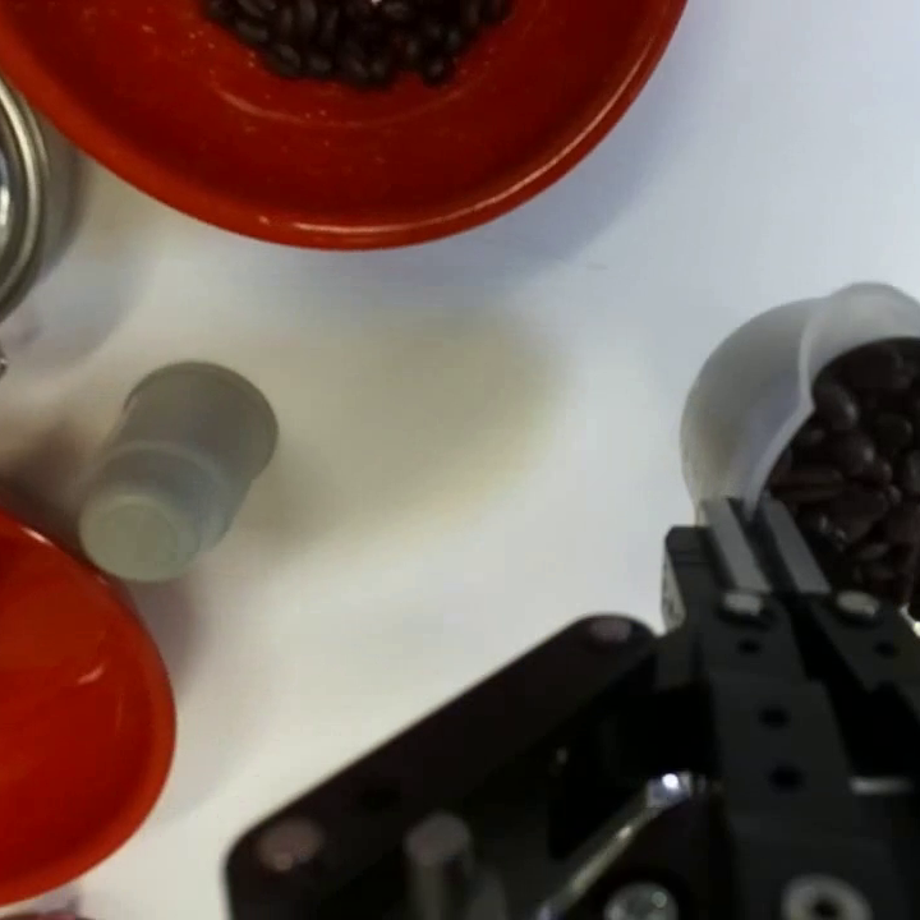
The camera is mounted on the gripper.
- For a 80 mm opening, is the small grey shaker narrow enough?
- Yes
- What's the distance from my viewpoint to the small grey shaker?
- 235 mm
